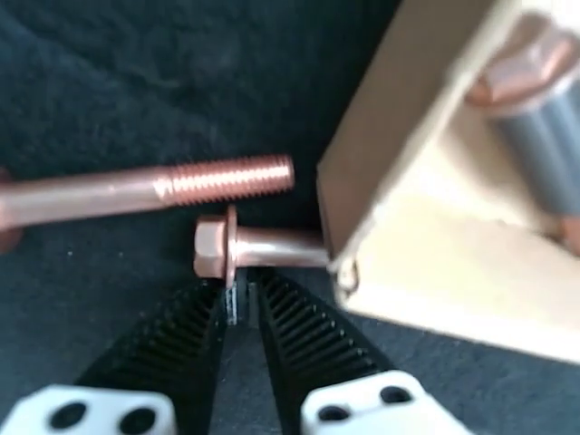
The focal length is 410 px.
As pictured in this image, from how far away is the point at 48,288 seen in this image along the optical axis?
0.127 metres

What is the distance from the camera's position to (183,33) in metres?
0.094

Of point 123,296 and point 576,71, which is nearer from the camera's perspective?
point 576,71

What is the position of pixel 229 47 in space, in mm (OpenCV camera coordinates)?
(-12, -38, 95)

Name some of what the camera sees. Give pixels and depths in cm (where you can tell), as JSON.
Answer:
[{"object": "bolt", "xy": [257, 249], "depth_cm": 10.9}, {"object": "cardboard box", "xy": [399, 135]}]

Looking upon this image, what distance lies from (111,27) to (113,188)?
0.121 feet

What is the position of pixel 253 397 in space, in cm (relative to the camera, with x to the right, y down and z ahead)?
(-1.0, 7.0, 15.5)

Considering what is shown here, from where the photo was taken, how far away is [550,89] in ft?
0.275

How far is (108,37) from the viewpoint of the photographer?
3.71 inches

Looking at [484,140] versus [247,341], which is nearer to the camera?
[484,140]

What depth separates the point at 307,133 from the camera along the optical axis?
0.344 feet

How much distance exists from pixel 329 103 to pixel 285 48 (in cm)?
1.7

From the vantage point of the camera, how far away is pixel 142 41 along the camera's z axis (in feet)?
0.311

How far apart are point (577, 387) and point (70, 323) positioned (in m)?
0.180

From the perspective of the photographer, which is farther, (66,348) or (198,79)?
(66,348)

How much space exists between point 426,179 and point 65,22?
96 millimetres

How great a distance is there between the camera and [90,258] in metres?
0.121

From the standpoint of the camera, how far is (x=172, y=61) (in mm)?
97
